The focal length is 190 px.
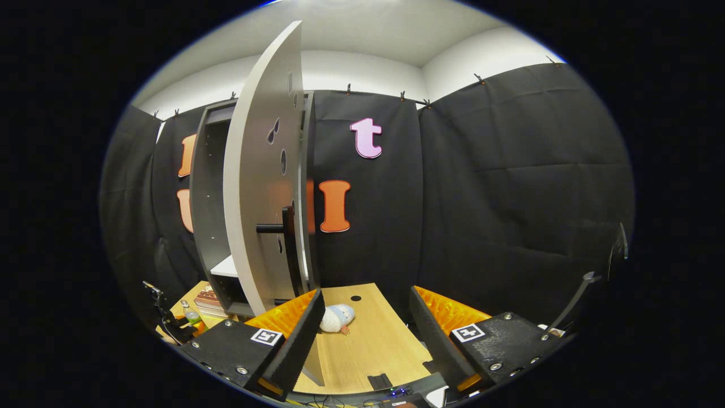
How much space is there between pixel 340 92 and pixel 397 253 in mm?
1213

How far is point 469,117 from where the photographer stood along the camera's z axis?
72.6cm

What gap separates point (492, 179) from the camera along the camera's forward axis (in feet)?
2.15

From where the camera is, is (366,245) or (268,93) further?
(366,245)

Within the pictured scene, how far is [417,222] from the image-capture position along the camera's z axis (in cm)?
107.6

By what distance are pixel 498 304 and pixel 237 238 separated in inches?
37.38

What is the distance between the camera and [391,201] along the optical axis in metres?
1.04

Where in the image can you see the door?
(260, 187)

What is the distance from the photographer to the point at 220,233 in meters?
0.49

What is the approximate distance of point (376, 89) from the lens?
1.15 metres

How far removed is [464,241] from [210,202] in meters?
1.09

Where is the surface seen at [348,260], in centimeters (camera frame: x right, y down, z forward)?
(-8.9, 34.3, 100.8)

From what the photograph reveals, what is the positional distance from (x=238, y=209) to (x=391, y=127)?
1116 mm

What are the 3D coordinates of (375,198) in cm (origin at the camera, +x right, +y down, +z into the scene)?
(6.3, -6.0, 101.7)

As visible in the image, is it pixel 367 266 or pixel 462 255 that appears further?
pixel 367 266

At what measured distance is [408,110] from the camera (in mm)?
1047

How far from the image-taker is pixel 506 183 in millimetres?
588

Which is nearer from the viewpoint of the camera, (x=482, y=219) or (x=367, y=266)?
(x=482, y=219)
